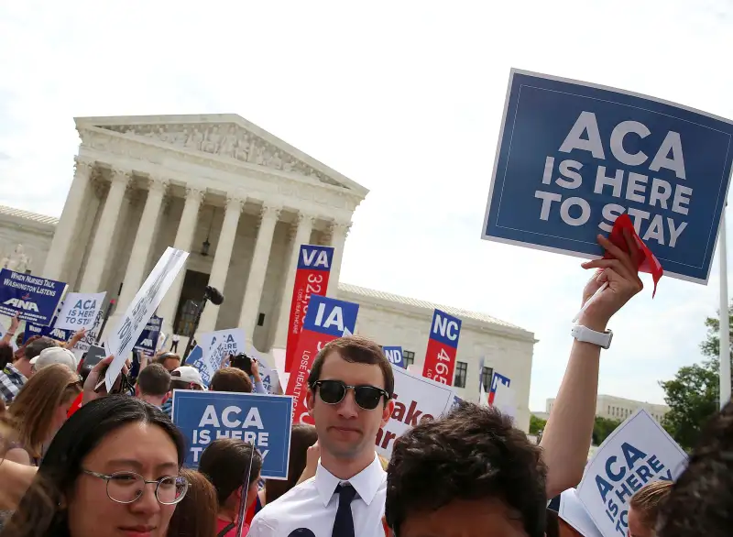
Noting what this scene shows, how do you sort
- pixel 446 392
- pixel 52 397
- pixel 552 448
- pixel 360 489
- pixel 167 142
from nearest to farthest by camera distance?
1. pixel 552 448
2. pixel 360 489
3. pixel 52 397
4. pixel 446 392
5. pixel 167 142

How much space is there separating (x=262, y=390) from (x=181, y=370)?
1.55 m

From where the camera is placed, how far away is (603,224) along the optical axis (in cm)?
273

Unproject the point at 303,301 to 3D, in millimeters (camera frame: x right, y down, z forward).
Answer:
(-1204, 642, 11391)

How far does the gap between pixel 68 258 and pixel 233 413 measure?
1380 inches

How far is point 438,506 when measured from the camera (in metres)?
1.56

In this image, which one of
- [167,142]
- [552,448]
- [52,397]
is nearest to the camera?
[552,448]

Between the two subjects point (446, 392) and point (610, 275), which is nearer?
point (610, 275)

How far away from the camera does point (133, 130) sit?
37062 mm

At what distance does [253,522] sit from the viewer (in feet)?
8.25

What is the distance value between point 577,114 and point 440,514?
6.92 ft

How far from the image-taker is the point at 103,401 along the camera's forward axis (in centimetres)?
215

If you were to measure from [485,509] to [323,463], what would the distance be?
1195 millimetres

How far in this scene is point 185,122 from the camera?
37938mm

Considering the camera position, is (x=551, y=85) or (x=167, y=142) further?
(x=167, y=142)

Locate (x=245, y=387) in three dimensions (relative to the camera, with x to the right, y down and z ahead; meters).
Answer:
(-1.20, 1.18, 5.89)

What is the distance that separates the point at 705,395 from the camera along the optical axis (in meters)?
39.4

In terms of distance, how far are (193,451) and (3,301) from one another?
36.5ft

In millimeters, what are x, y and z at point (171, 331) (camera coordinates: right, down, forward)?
(-11312, 3647, 34500)

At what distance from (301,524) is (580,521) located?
6.95 feet

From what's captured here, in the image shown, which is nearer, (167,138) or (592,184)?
(592,184)

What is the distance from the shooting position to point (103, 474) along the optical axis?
1.96 meters

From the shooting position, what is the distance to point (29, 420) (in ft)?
13.0
